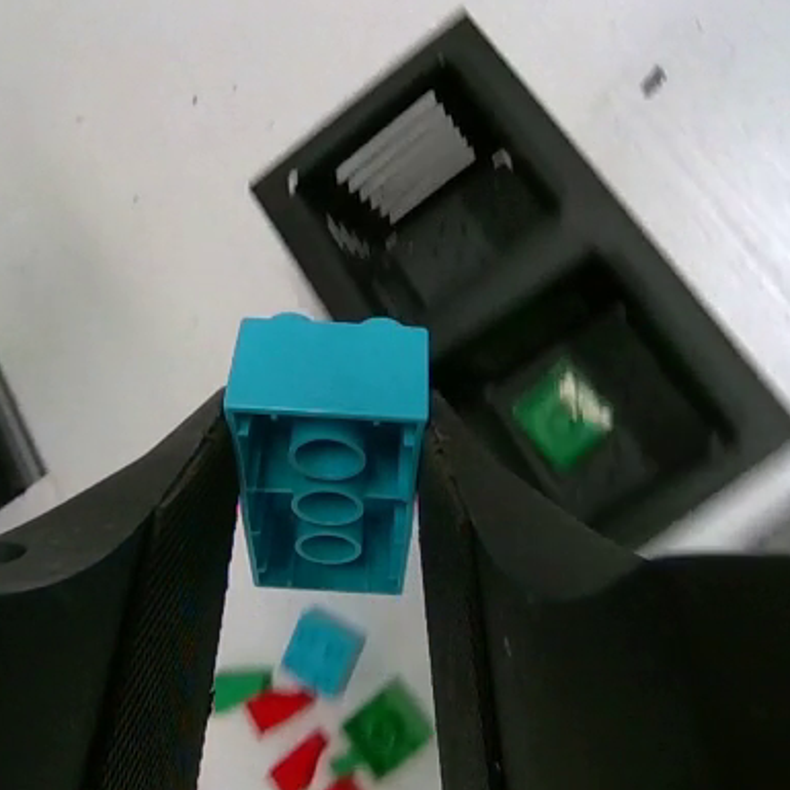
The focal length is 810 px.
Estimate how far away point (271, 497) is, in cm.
14.8
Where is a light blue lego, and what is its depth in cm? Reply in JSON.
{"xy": [329, 399], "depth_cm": 12.5}
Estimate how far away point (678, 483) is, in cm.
24.6
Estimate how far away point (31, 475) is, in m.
0.50
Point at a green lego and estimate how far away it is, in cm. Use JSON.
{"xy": [388, 729], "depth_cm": 38.4}
